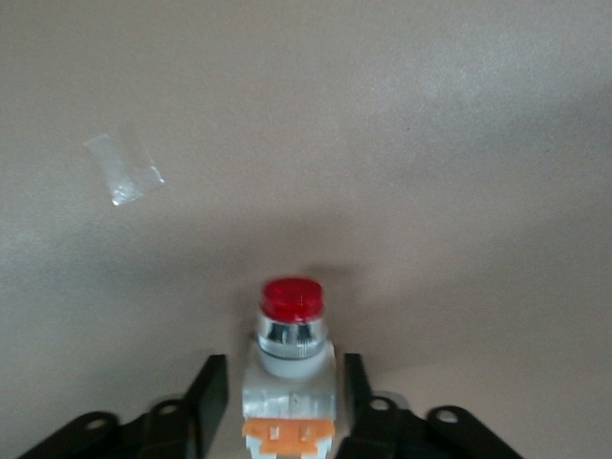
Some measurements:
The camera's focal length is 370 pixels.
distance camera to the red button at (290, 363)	14.0 centimeters
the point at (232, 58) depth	15.1 centimeters
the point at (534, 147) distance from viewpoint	15.8 centimeters
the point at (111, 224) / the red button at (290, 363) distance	9.6 centimeters
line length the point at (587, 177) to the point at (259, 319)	15.3 centimeters
